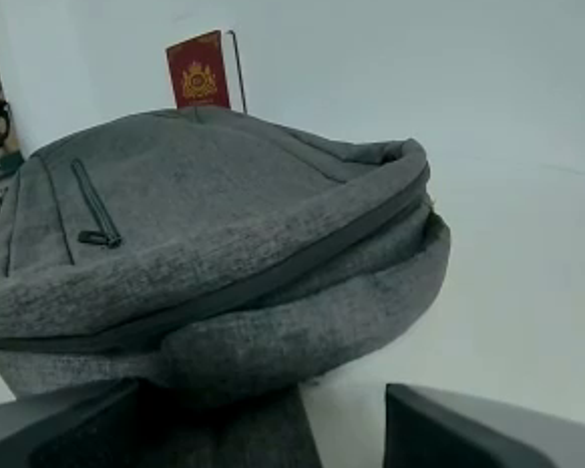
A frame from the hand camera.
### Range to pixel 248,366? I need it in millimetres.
Roughly 94 millimetres.

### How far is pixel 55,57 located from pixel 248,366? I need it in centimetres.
Roughly 115.0 centimetres.

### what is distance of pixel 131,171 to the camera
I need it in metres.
Roughly 0.254 metres.

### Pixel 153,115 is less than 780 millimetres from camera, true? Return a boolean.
True

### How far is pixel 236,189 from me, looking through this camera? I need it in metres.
Roughly 0.237 metres.

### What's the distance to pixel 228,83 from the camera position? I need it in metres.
Roughly 0.495 metres.

